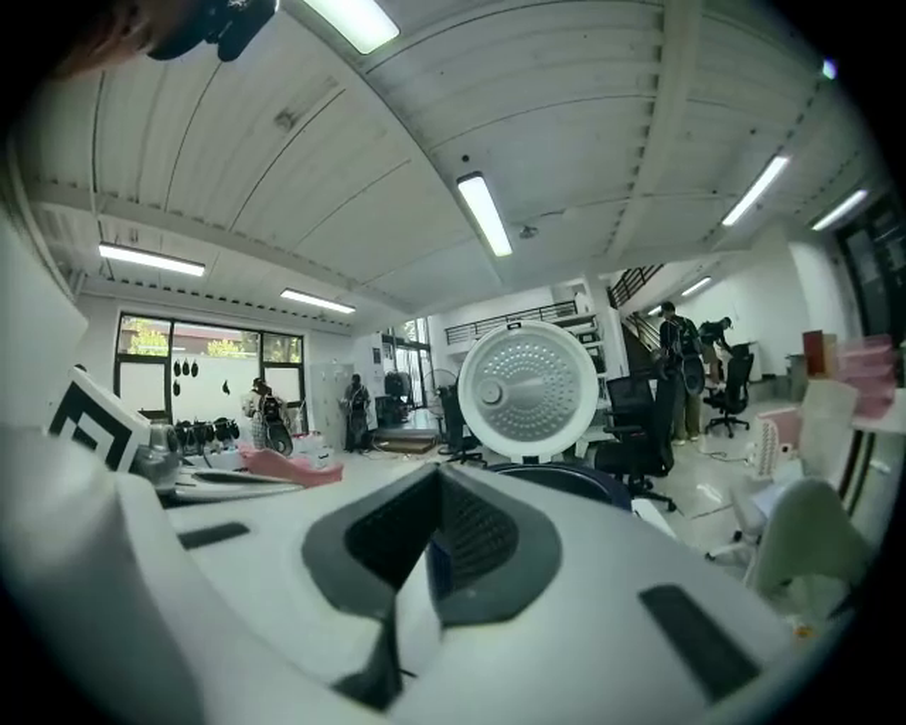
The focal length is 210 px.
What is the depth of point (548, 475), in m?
0.33
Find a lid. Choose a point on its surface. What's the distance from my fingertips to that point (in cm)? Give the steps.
Where the fingertips would meet: pixel (426, 463), depth ≈ 10.7 cm
Lid: pixel (527, 390), depth ≈ 40.1 cm
Ahead = object depth − fingertip depth = 40.1 − 10.7 = 29.4 cm
Right of the fingertips ≈ 17.9 cm
Down from the fingertips ≈ 0.1 cm
Total distance = √(ahead² + right² + down²) = √(29.4² + 17.9² + 0.1²) = 34.4 cm
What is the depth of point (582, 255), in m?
2.94
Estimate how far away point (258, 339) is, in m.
3.40
